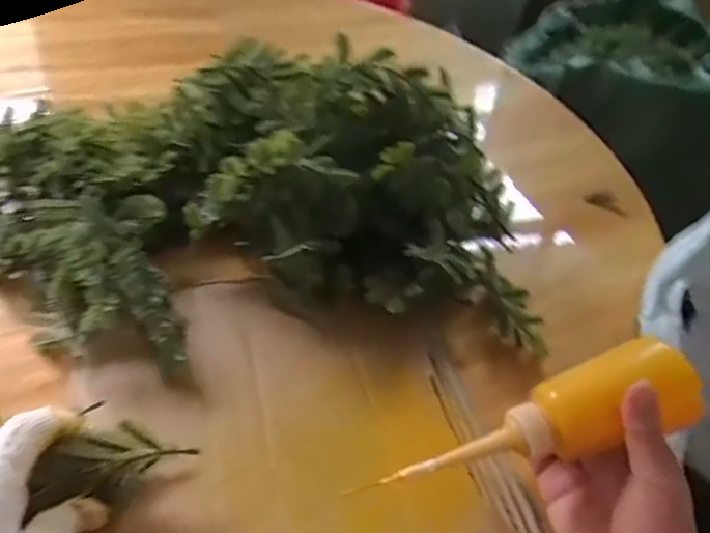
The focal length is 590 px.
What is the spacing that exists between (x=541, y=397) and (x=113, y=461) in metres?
0.247

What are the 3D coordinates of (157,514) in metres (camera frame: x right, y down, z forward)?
(-0.116, 0.145, 0.340)

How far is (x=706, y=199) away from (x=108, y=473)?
0.808m

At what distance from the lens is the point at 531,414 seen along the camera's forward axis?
0.340 metres

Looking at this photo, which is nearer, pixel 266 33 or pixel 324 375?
pixel 324 375

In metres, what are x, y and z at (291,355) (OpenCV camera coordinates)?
(-0.047, 0.066, 0.437)

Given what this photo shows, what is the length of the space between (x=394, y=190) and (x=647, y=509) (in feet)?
0.886

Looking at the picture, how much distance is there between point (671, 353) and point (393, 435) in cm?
17.5

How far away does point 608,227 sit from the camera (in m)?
0.718

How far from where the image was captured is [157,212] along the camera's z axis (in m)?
0.470

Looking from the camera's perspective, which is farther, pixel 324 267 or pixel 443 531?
pixel 324 267

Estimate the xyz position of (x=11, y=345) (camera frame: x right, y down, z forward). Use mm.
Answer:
(-250, 58, 415)

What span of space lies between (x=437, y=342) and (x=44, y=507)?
29.7 centimetres

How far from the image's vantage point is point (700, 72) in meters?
1.210

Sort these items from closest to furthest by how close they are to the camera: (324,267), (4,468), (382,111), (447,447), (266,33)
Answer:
(4,468)
(447,447)
(324,267)
(382,111)
(266,33)

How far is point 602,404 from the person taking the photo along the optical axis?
1.127ft

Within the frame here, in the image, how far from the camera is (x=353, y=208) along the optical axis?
462 mm

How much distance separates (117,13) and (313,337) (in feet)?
2.347

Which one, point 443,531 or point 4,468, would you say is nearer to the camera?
point 4,468

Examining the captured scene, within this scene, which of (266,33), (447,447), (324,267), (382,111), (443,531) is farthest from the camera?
(266,33)

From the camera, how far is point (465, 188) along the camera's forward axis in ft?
1.771

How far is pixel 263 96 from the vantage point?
1.645 feet

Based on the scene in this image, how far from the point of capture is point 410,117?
492 mm
